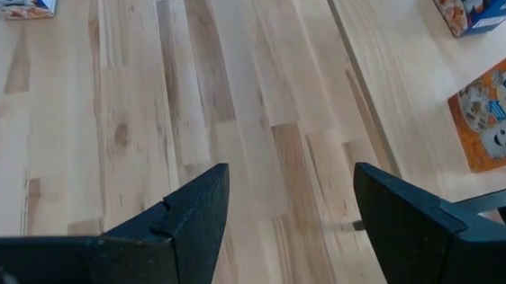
If the robot grabbed at the view's centre and missed the orange box located at 501,105, which way should the next attempt move, left or right?

Right

If every pixel's x were replaced by width minus x, which side would the orange box located at 501,105 land on, left or right?

Left

